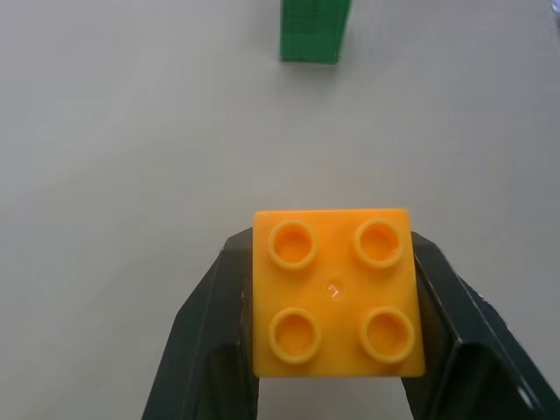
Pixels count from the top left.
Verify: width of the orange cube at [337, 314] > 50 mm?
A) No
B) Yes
A)
